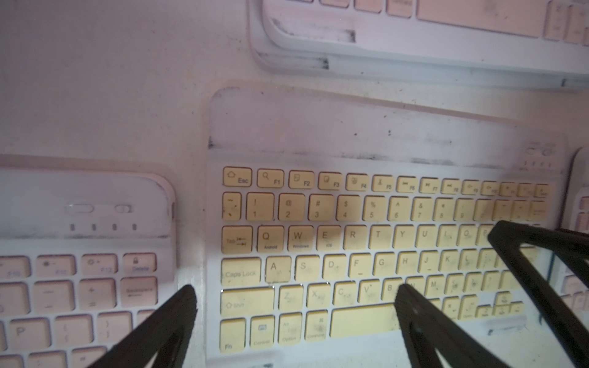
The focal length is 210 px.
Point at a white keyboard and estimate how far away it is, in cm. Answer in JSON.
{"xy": [360, 193], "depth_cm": 12.4}
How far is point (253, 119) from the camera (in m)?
0.103
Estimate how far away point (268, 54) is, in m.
0.100
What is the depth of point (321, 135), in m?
0.113
